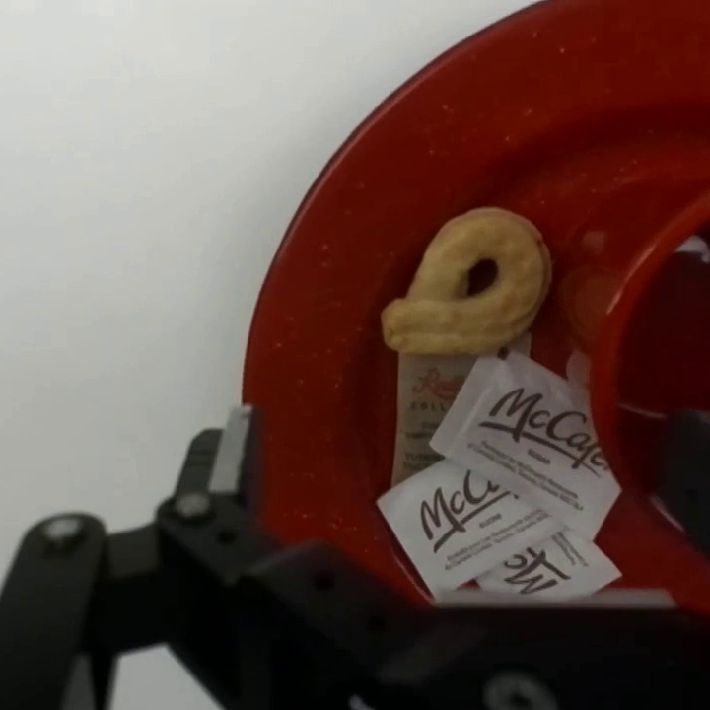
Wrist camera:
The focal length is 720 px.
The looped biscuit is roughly 3.8 centimeters across.
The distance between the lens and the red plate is 20.9 centimeters.
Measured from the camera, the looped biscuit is 22.1 centimeters away.
